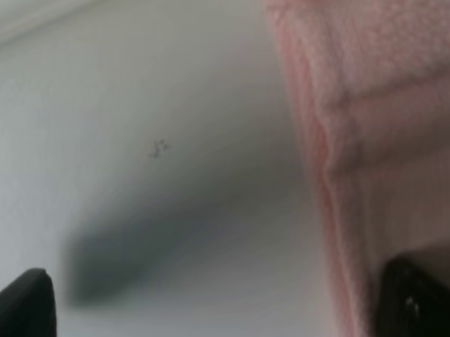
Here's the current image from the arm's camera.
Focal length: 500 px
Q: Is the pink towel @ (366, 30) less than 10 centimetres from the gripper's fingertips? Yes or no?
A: yes
